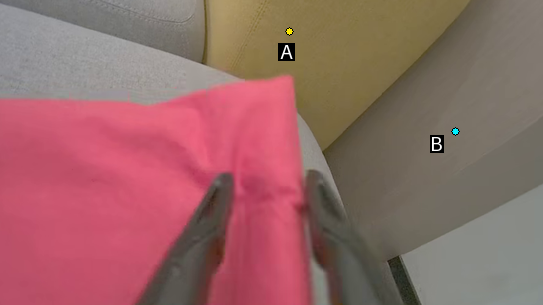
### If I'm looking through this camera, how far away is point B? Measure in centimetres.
Approximately 45.1 cm.

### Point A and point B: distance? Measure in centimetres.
Approximately 28.6 cm.

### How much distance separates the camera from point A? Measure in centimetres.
Approximately 41.4 cm.

